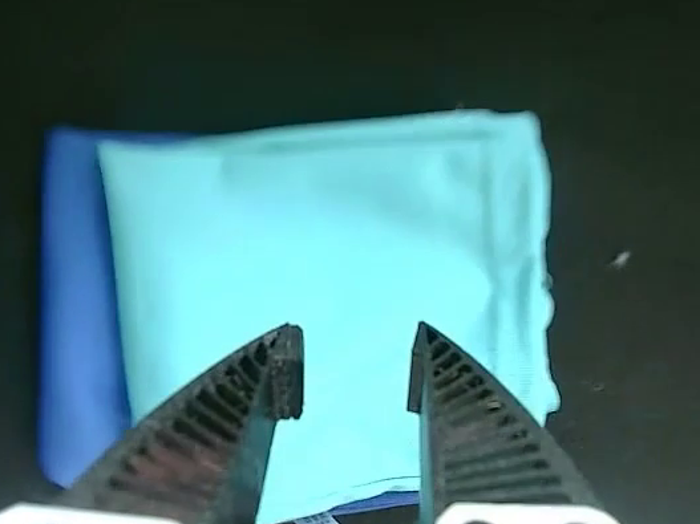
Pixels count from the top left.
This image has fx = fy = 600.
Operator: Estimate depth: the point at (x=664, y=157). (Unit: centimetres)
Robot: 33.0 cm
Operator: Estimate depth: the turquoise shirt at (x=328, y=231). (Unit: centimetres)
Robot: 24.7 cm
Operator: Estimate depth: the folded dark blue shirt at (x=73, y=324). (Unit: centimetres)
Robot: 22.5 cm
